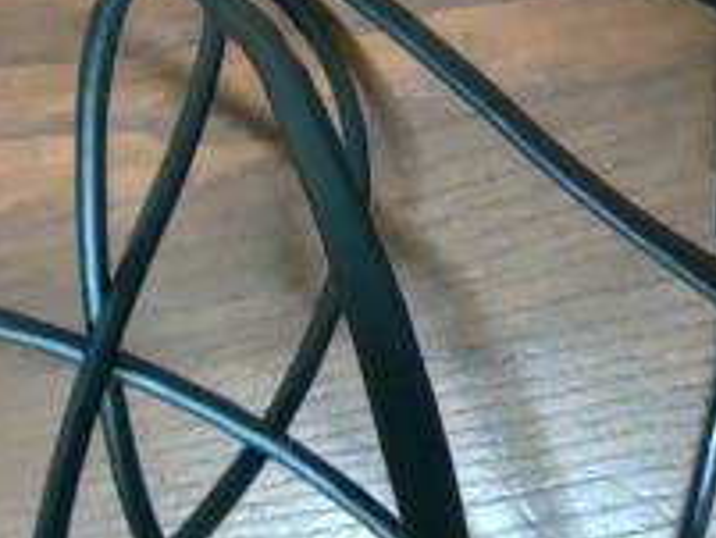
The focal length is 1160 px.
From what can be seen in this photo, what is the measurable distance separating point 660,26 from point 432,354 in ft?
0.25

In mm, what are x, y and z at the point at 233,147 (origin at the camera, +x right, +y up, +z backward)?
(-25, 24, -238)

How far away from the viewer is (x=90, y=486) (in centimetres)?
24.8

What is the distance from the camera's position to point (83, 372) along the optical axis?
23.8cm

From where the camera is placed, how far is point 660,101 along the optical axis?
0.22 m

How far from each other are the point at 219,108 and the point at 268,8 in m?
0.02

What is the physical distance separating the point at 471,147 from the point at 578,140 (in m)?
0.02

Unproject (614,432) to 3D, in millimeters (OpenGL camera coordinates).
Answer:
(51, -32, -222)

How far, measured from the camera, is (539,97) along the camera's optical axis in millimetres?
223

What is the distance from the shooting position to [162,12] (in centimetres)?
24.0

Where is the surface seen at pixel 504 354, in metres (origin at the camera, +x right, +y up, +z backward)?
(0.029, -0.017, -0.227)

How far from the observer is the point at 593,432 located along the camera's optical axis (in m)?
0.22

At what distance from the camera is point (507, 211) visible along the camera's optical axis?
225mm

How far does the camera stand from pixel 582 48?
0.22 meters

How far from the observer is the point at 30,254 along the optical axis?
24.9 cm
